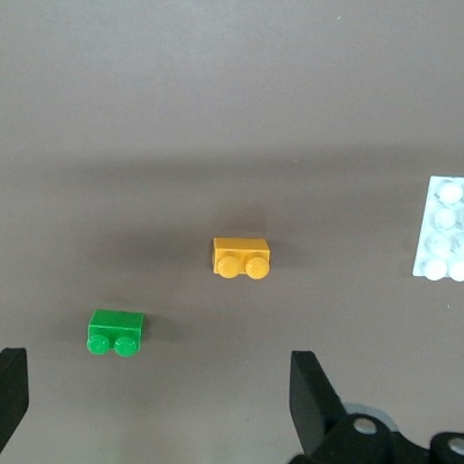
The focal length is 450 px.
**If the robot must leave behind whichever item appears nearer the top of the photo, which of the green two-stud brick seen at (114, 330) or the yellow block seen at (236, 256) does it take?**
The green two-stud brick.

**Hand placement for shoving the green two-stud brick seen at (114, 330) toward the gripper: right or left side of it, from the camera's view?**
Left.

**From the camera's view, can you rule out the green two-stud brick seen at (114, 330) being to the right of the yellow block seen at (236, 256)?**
Yes.

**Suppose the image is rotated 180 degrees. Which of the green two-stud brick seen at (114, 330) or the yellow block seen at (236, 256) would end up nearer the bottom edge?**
The yellow block.

